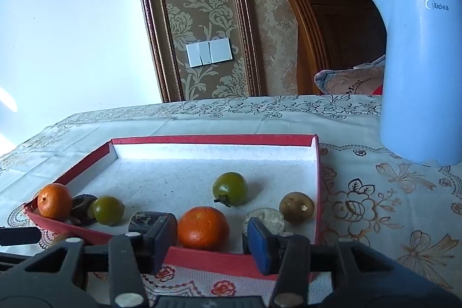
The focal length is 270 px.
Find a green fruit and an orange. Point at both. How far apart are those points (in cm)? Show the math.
Green fruit: pixel (230, 187), depth ≈ 26.0 cm
Orange: pixel (54, 199), depth ≈ 25.4 cm
Gap in the image plane ≈ 18.6 cm
Depth gap = 26.0 - 25.4 = 0.6 cm
Distance = √(gap in the image plane² + depth gap²) = √(18.6² + 0.6²) = 18.6 cm
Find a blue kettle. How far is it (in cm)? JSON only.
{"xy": [432, 103], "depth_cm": 24.1}
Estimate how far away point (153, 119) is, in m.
0.60
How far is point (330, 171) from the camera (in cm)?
29.9
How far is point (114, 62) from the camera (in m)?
0.94
